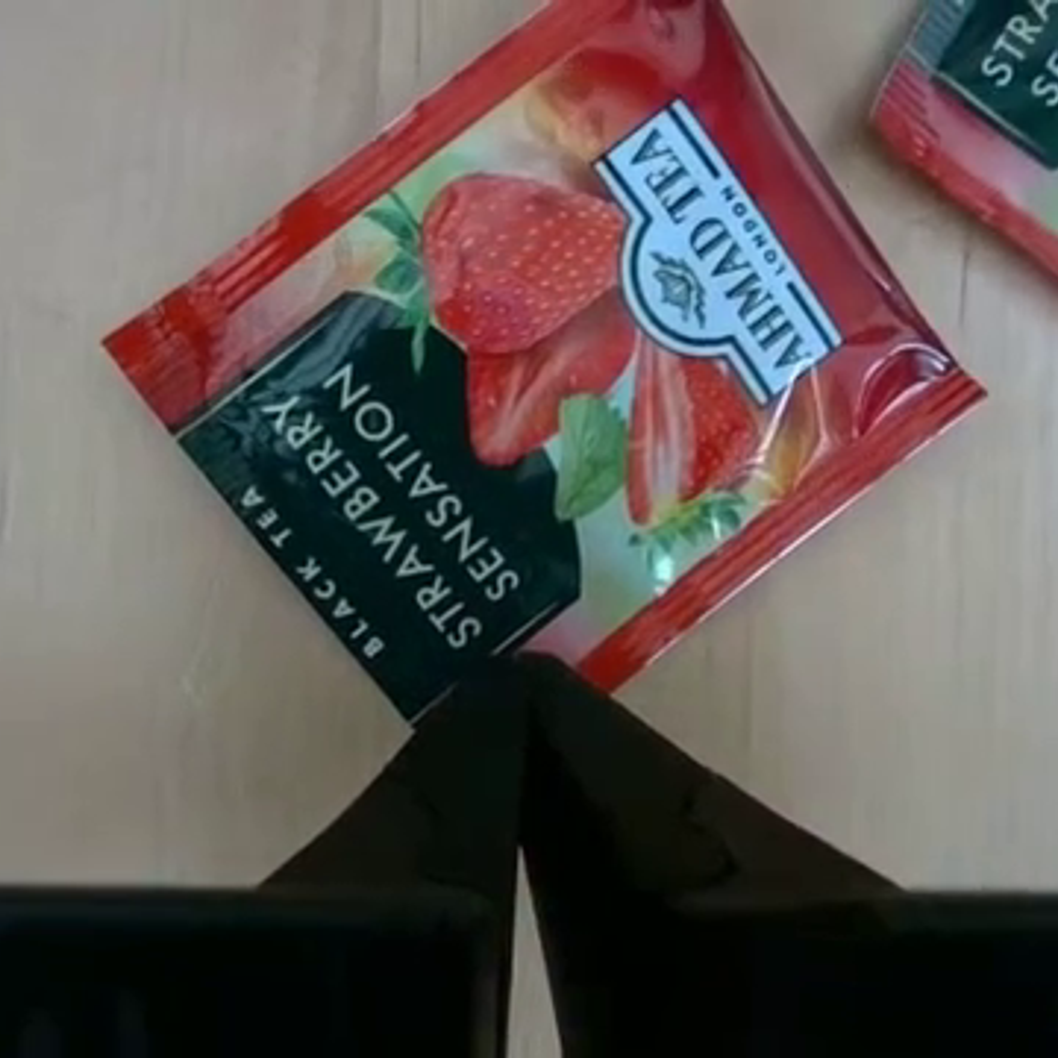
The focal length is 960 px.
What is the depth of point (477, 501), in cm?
10.1
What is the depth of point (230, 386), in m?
0.100
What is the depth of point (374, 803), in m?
0.071
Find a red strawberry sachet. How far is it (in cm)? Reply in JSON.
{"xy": [556, 362], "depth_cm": 10.1}
